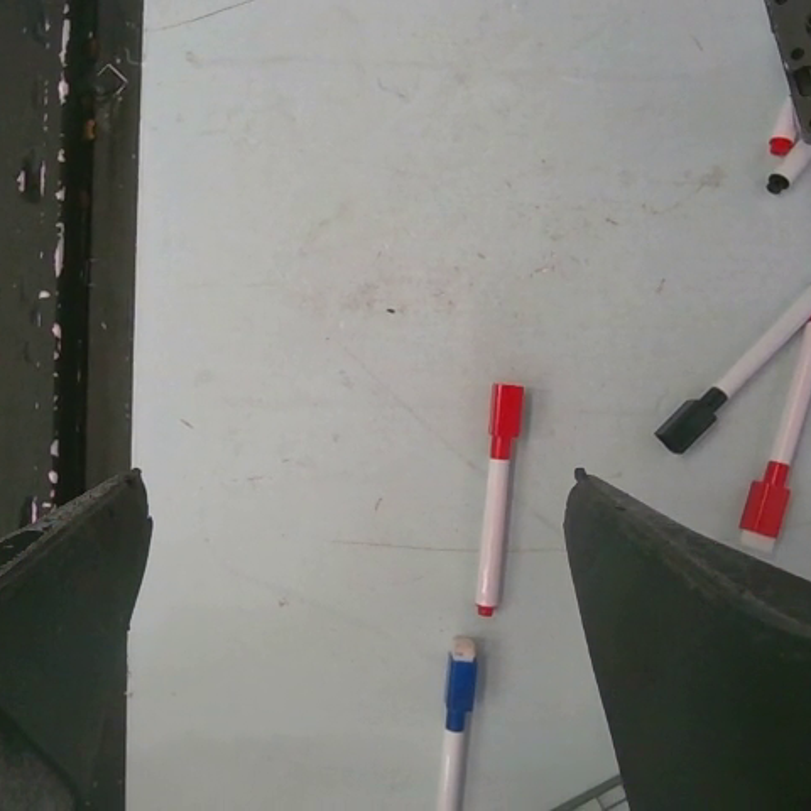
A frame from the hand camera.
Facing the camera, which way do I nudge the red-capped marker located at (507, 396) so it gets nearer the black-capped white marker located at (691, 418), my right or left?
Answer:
Left.
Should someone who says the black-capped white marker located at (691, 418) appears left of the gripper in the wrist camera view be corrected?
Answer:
Yes.
